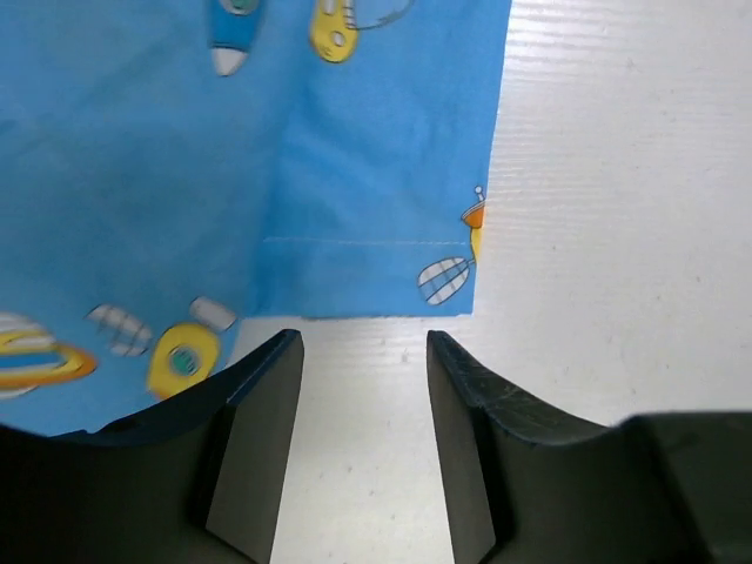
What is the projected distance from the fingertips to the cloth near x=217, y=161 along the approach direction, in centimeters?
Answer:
approx. 3.7 centimeters
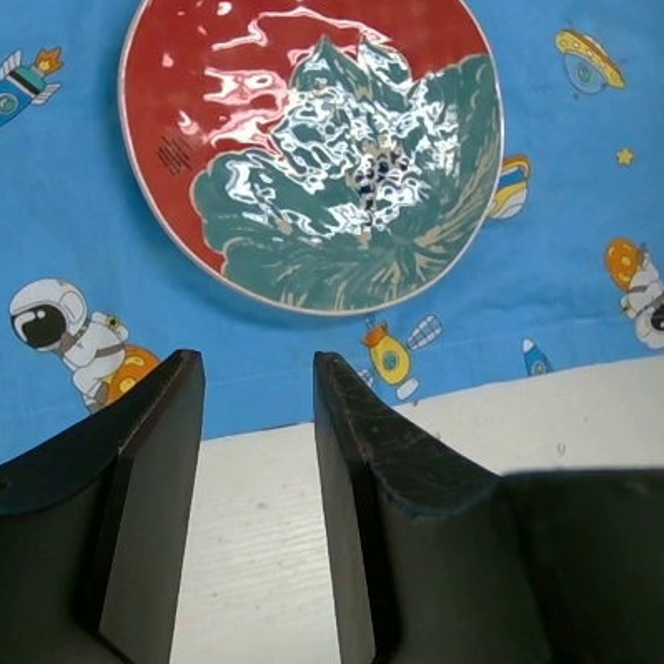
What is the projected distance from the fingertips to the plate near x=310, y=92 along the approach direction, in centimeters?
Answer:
approx. 22.7 centimeters
